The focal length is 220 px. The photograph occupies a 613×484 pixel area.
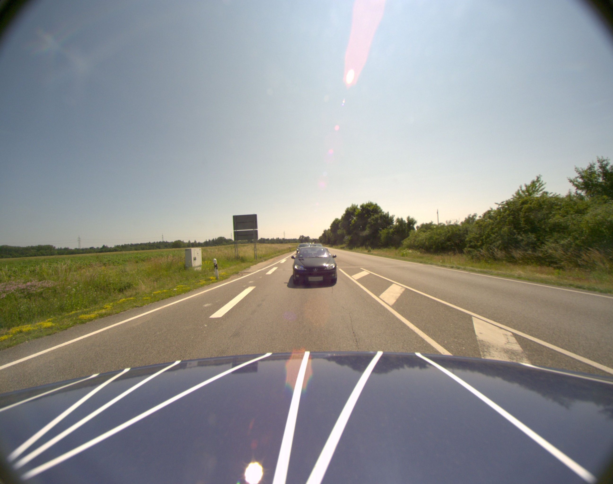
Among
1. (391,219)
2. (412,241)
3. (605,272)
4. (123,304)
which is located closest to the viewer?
(123,304)

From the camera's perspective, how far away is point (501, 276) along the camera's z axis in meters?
8.86

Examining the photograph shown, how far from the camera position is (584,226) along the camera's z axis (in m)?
9.92

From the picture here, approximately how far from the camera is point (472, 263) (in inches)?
488

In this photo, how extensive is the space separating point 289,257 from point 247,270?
32.5 ft

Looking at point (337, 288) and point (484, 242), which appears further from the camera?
point (484, 242)

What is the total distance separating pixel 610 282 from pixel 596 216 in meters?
4.74

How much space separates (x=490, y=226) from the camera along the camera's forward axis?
15.3 m

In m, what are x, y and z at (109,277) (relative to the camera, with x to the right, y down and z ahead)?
(-9.44, 1.57, 10.26)

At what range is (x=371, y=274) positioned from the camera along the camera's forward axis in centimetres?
1071

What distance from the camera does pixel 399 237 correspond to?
30.4m

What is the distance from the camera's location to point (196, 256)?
1273 cm

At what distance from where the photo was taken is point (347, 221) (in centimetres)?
5274

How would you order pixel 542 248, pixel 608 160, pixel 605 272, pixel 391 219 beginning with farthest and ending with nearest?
pixel 391 219, pixel 608 160, pixel 542 248, pixel 605 272

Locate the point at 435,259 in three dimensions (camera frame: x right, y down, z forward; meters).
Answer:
(10.10, 1.22, 17.06)

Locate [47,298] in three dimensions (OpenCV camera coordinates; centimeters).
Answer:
(-802, 166, 664)

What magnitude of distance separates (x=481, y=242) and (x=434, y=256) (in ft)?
10.4

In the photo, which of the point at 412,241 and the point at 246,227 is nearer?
the point at 246,227

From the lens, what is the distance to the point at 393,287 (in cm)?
755

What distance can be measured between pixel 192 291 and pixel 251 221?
12.9 meters

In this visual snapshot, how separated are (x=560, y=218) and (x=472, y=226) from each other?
6.47 meters

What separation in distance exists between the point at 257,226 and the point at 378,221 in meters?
24.8

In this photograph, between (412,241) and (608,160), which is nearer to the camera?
(608,160)
